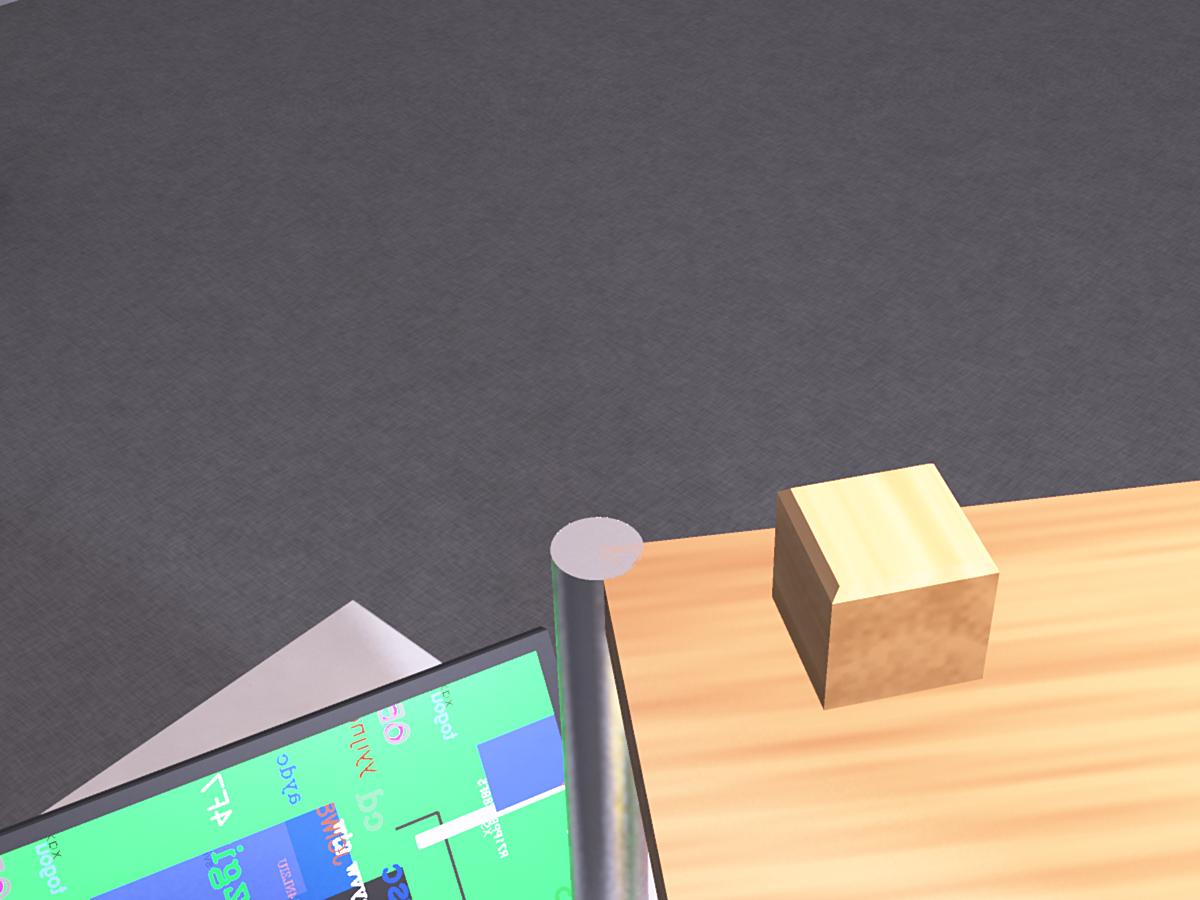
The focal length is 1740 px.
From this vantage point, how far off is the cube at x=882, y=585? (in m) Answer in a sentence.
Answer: I'd say 0.23 m.
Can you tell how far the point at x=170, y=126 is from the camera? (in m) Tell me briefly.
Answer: About 3.03 m.
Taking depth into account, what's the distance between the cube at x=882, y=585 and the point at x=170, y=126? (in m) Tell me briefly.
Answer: roughly 2.97 m
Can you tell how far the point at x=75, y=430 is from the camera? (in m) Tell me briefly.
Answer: Roughly 2.37 m from the viewpoint.
